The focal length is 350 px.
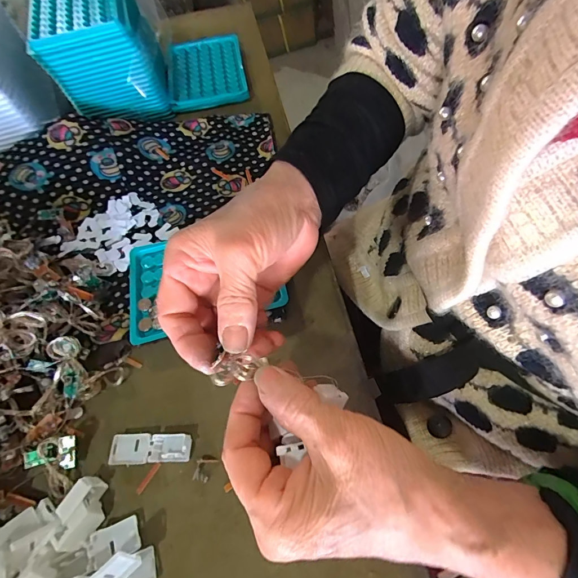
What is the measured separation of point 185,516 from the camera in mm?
254

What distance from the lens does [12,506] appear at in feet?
0.893

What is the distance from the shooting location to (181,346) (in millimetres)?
207

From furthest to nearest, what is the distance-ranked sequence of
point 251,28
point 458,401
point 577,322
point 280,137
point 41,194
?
point 251,28
point 280,137
point 41,194
point 458,401
point 577,322

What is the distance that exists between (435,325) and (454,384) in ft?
0.161

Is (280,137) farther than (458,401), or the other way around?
(280,137)

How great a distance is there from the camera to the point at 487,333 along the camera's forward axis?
208 mm

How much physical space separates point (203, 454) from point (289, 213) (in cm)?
18.4

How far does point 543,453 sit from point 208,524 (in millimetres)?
251

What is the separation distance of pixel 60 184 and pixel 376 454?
1.230 feet

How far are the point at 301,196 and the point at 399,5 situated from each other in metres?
0.174

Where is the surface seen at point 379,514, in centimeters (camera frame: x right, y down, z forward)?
(4.0, 9.6, 15.4)

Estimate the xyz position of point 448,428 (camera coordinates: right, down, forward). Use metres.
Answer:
(0.140, 0.121, 0.301)

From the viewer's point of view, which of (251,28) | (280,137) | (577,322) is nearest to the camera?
(577,322)

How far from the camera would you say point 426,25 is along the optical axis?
23.5 cm

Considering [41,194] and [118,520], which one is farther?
[41,194]

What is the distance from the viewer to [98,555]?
0.246 metres

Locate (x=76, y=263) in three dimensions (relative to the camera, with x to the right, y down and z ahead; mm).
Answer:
(-191, -25, 340)

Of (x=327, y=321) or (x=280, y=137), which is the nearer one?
(x=327, y=321)

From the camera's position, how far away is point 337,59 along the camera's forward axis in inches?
62.77

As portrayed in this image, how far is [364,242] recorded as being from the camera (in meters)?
0.407

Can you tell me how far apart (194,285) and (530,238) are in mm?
179

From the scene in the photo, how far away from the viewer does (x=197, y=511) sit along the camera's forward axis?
10.01 inches
